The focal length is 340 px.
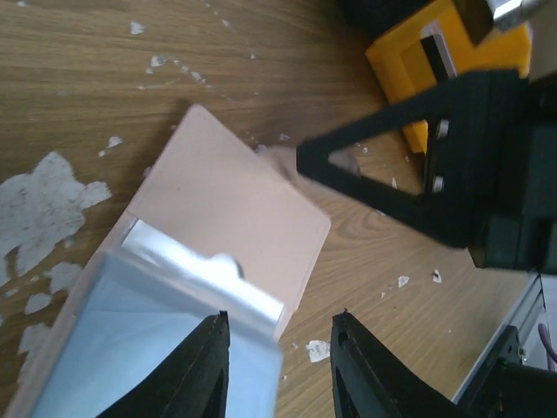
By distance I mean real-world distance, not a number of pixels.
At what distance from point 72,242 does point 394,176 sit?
0.793 ft

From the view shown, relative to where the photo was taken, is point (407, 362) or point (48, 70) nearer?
point (48, 70)

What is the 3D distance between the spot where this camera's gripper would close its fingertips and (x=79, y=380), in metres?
0.07

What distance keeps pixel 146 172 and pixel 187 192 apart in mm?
19

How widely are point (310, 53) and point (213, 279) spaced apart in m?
0.16

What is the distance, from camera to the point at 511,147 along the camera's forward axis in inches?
4.37

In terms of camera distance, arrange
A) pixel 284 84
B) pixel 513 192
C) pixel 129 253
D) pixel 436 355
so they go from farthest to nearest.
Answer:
1. pixel 436 355
2. pixel 284 84
3. pixel 129 253
4. pixel 513 192

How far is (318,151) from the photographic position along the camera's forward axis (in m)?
0.15

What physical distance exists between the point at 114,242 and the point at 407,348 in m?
0.25

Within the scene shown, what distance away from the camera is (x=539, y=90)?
10.7cm

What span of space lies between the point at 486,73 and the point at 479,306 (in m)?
0.37

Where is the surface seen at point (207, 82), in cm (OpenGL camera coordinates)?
(-3.5, 6.5, -17.0)

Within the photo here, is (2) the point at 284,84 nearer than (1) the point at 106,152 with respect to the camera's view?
No

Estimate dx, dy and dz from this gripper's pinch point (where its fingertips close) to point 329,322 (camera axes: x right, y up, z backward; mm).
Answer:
(32, -36, -122)

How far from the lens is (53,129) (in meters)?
0.12

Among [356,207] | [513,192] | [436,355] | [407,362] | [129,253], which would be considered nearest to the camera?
[513,192]

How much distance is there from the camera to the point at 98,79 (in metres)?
0.14

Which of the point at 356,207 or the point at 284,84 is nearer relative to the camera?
the point at 284,84

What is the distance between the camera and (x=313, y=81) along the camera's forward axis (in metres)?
0.23

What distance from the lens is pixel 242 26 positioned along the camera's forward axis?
0.19 meters

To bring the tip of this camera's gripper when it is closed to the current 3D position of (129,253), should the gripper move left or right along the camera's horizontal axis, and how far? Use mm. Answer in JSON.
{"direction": "left", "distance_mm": 59}

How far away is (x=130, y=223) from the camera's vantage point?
136 mm

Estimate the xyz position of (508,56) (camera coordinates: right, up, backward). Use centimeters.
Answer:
(23.2, 15.7, -33.8)

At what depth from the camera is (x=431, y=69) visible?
243mm

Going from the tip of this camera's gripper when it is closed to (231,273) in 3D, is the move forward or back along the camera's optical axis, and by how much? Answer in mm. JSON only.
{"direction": "forward", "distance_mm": 68}

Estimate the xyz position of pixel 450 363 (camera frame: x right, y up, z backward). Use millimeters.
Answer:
(172, -149, -335)
